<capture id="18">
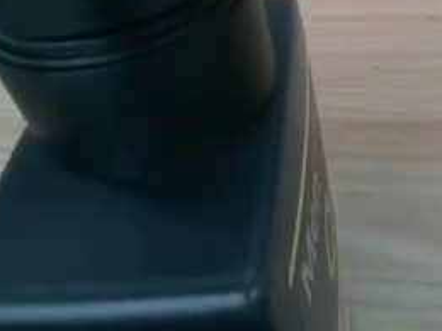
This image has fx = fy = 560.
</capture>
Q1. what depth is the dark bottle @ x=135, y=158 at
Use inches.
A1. about 2.7in

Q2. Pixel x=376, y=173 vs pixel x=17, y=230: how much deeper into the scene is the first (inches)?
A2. about 4.4in

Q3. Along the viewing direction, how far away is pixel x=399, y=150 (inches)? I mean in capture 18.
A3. about 7.3in

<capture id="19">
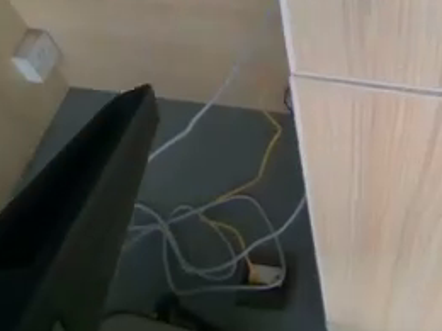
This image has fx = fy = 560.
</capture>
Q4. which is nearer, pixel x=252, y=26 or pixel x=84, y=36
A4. pixel x=252, y=26

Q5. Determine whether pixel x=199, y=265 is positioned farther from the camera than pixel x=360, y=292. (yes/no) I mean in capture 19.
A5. yes

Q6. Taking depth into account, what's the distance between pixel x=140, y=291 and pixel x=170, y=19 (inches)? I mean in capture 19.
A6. about 22.3in

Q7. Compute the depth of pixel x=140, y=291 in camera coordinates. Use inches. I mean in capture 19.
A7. about 48.9in

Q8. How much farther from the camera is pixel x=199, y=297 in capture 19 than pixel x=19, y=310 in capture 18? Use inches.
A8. 44.1in

